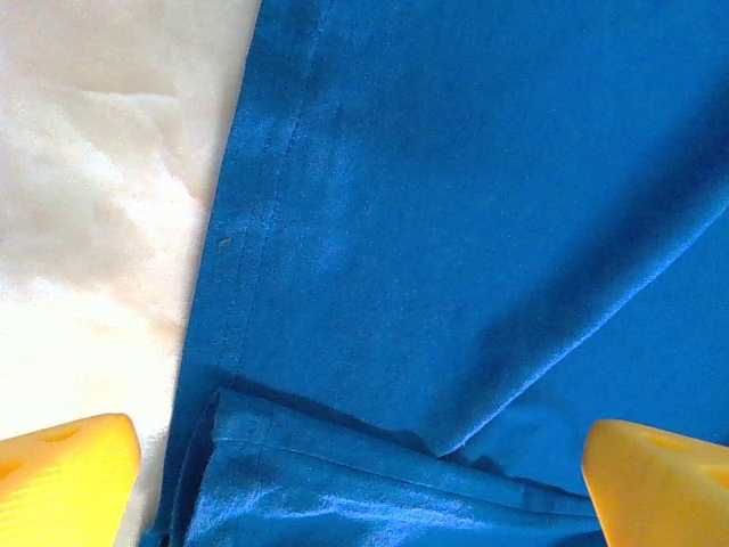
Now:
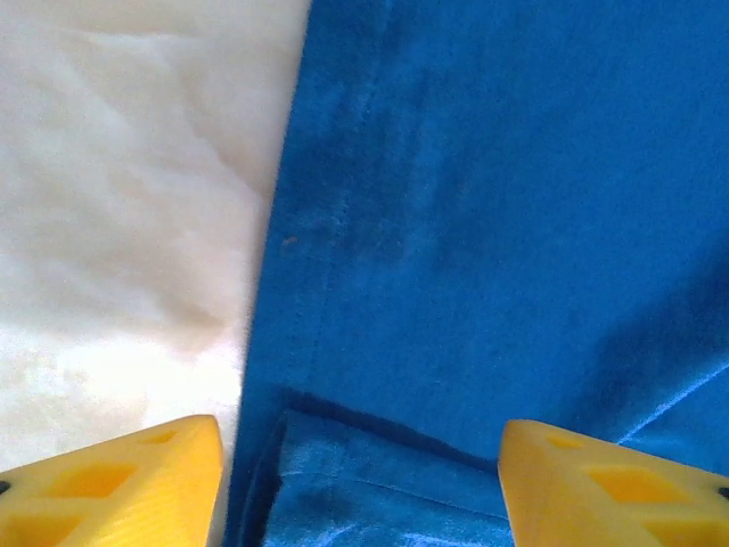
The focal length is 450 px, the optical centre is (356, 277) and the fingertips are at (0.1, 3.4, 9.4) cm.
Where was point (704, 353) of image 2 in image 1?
[557, 339]
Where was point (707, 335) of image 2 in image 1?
[559, 325]
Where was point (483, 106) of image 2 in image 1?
[385, 139]
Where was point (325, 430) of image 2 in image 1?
[253, 404]
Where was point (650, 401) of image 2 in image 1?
[519, 379]
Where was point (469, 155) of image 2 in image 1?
[375, 178]
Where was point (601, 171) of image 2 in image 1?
[478, 194]
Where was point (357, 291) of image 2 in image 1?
[282, 285]
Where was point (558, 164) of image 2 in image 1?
[444, 187]
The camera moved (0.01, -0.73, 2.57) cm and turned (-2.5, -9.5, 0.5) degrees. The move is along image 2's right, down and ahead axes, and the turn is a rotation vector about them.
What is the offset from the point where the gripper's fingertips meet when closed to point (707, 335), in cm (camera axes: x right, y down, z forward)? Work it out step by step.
Same point in image 1: (559, 325)
Lens distortion: small
With the camera's turn undone = (559, 325) rotated by (2.5, 9.5, -0.5) degrees = (656, 307)
Shift in x = 656 − 707 = -51 px
Pixels from centre = 656 − 356 = 300 px
Depth = (focal length × move right − pixels from centre × move ahead) ÷ shift = (450 × 0.01 − 300 × 2.57) ÷ (-51) = (4.5 − 771) ÷ (-51) = -766.5 ÷ (-51) = 15.0 cm
Right of the camera ≈ 11.9 cm
Down from the camera ≈ 2.0 cm
Offset = (right, down, depth) − fingertips = (11.9, 2.0, 15.0) − (0.1, 3.4, 9.4) = (11.8, -1.4, 5.6) cm
Between the fingers? no
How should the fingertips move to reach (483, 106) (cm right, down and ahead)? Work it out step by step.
Same point in image 1: (385, 139)
Lens distortion: small
With the camera's turn undone = (385, 139) rotated by (2.5, 9.5, -0.5) degrees = (461, 113)
Shift in x = 461 − 483 = -22 px
Pixels from centre = 461 − 356 = 105 px
Depth = (focal length × move right − pixels from centre × move ahead) ÷ shift = (450 × 0.01 − 105 × 2.57) ÷ (-22) = (4.5 − 269.85) ÷ (-22) = -265.35 ÷ (-22) = 12.1 cm
Right of the camera = (x − centre x) × depth ÷ focal length = (483 − 356) × 12.1 ÷ 450 = 3.4 cm
Down from the camera = (y − centre y) × depth ÷ focal length = (106 − 277) × 12.1 ÷ 450 = -4.6 cm
Offset = (right, down, depth) − fingertips = (3.4, -4.6, 12.1) − (0.1, 3.4, 9.4) = (3.3, -8.0, 2.7) cm
Between the fingers? no
